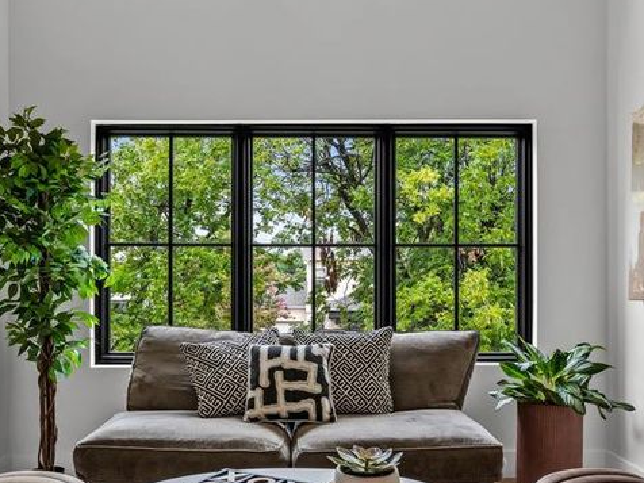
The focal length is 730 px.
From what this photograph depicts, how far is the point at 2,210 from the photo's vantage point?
134 inches

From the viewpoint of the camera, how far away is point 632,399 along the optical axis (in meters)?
3.83

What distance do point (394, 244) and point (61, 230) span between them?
1.81 metres

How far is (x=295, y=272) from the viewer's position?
13.8 feet

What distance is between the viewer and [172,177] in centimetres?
421

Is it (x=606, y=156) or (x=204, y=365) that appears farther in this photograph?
(x=606, y=156)

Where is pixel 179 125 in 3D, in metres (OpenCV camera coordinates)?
(-0.82, -0.66, 4.21)

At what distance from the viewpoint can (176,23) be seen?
13.7 ft

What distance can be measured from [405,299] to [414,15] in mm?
1601

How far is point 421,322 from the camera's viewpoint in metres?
4.18

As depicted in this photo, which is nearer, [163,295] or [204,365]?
[204,365]

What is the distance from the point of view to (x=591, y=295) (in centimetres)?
414

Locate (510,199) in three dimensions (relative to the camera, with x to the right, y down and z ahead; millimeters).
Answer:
(1087, -237, 4254)

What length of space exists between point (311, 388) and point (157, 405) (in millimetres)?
784

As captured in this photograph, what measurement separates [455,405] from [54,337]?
1.98 m

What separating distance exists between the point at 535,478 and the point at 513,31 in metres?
2.43

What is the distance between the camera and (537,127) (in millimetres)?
4180

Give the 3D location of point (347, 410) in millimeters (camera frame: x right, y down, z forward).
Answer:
(118, 802, 3428)

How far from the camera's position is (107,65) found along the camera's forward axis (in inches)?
164

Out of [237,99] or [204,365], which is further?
[237,99]

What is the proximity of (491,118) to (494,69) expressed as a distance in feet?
0.89
